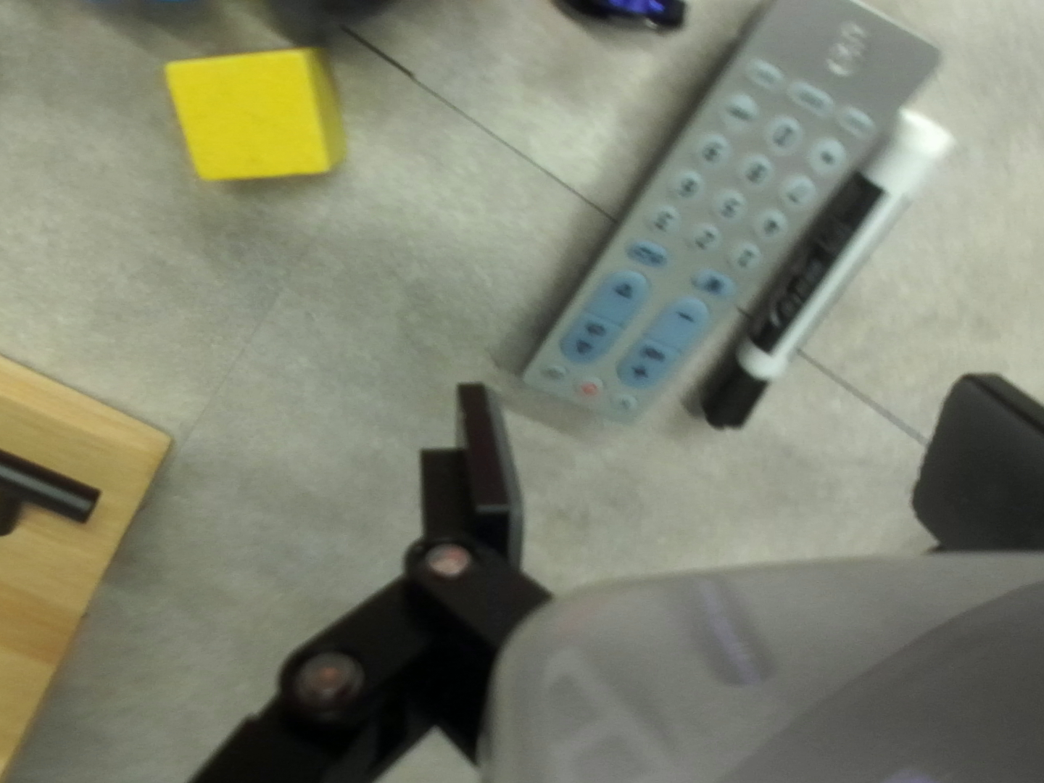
Question: From the yellow block at pixel (256, 98), how far is the remote at pixel (792, 120), in cm?
Answer: 14.7 centimeters

Question: Depth to the remote at pixel (792, 120), please. [cm]
Answer: 21.2 centimeters

Question: To pick up the yellow block, how wide is it across, in cm?
Answer: 4.5 centimeters

